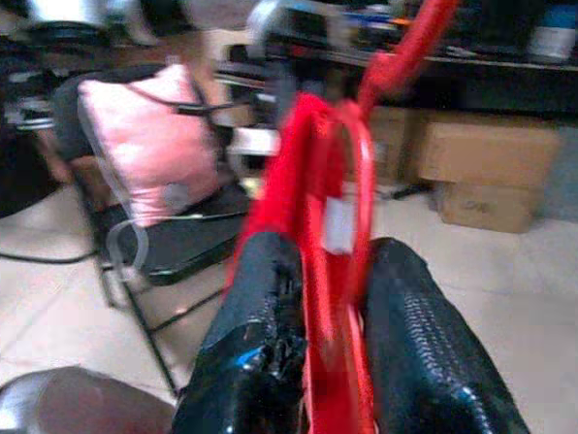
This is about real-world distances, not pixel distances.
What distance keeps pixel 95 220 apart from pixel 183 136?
290 mm

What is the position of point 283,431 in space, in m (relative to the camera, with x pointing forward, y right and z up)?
(0.059, -0.001, -0.032)

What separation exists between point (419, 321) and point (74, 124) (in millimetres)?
1026

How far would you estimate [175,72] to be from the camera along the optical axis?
97.0 centimetres

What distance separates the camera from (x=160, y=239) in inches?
36.77

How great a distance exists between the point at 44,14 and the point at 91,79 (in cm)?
69.9

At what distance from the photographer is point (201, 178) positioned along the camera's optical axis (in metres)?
1.01

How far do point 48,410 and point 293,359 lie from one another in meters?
0.32

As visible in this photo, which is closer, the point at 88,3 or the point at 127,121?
the point at 88,3

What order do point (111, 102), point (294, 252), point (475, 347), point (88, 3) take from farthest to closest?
point (111, 102) → point (88, 3) → point (294, 252) → point (475, 347)

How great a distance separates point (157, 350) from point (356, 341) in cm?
100.9

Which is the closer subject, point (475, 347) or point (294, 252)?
point (475, 347)

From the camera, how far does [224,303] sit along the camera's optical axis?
71mm

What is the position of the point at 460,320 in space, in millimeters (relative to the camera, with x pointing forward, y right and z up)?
(63, 28, -17)

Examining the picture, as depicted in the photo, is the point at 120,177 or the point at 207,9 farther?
the point at 120,177

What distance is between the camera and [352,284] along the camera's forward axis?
77 mm

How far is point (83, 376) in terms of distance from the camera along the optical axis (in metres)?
0.34

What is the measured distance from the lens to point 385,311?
0.07m

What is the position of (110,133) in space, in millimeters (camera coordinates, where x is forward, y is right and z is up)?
(895, -410, 192)

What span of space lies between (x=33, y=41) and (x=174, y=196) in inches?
26.70

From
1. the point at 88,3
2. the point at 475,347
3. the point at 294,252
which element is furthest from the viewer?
the point at 88,3

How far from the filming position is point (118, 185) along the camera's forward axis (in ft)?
3.13

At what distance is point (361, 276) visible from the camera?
77 mm
